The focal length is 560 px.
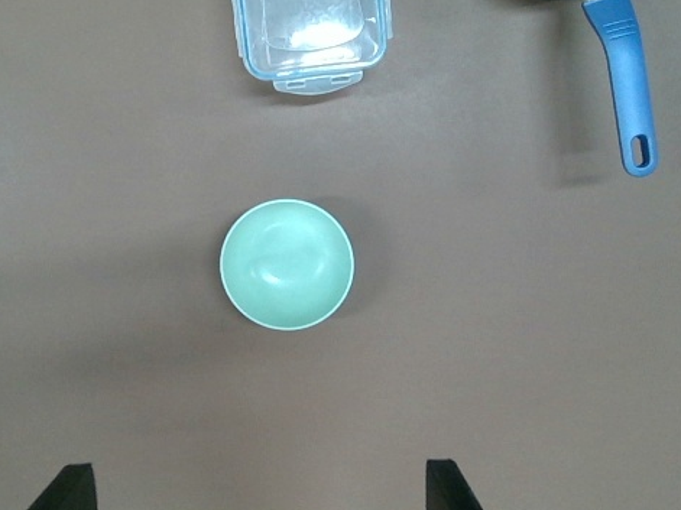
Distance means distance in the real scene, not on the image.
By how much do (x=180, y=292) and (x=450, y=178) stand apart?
1.037ft

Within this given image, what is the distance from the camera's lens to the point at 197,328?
61.3 cm

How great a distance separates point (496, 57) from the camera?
1.907 ft

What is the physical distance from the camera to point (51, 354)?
1.995ft

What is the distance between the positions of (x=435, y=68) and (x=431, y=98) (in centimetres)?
3.0

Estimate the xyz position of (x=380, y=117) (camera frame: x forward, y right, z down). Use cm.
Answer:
(58.6, 4.1, -14.2)

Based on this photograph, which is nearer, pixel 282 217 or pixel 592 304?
pixel 282 217

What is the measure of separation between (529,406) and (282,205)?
0.361 metres

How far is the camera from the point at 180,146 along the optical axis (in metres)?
0.579

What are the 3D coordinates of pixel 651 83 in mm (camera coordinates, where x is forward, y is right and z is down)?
(593, 314, -174)

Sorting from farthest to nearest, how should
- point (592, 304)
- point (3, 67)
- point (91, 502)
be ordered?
1. point (592, 304)
2. point (3, 67)
3. point (91, 502)

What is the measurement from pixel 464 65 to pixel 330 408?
1.299 ft

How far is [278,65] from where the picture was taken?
52.7 cm

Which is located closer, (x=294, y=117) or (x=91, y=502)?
(x=91, y=502)

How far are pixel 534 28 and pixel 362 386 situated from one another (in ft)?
1.366

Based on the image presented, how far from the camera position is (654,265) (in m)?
0.626

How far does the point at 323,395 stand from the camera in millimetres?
633

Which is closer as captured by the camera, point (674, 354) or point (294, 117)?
point (294, 117)

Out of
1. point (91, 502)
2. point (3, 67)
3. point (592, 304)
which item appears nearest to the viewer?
point (91, 502)

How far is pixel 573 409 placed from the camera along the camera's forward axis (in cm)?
65.1

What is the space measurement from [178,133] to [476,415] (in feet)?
1.490

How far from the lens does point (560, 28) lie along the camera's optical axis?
579 mm

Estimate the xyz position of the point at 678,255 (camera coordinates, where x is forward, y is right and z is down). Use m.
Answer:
(0.626, 0.363, 0.000)
